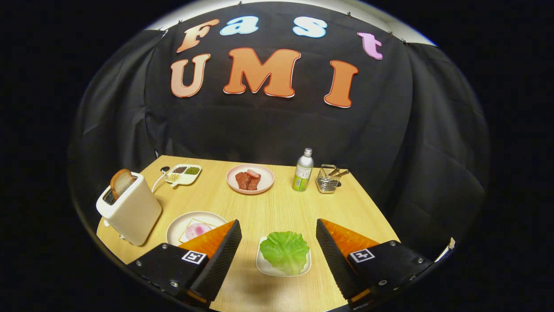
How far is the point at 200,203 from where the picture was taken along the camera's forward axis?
459 mm

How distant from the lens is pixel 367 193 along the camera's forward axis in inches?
35.94

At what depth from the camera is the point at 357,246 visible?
74 millimetres

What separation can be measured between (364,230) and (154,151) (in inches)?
55.17

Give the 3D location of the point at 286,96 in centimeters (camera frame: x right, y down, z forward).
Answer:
(4.6, -34.7, 68.2)

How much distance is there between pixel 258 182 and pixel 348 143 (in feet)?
1.87

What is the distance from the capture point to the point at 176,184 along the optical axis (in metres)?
0.51

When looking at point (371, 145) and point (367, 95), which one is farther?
point (371, 145)

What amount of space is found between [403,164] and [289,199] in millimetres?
827

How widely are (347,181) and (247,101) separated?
28.66 inches

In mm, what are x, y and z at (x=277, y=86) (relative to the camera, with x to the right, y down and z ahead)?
(-1, -399, 660)

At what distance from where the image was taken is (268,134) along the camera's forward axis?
79.2cm

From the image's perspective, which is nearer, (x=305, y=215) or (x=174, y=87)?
(x=305, y=215)

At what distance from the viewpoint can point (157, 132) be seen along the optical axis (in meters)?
0.83

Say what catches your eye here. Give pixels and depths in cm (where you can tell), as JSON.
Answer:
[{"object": "toaster", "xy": [131, 210]}, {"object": "lettuce leaf", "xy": [285, 251]}, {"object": "white plate", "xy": [179, 226], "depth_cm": 32.5}, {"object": "wooden table", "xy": [266, 210], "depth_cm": 47.7}]

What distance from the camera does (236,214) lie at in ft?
1.44

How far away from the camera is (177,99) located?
0.72 m

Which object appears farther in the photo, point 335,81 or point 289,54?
point 335,81
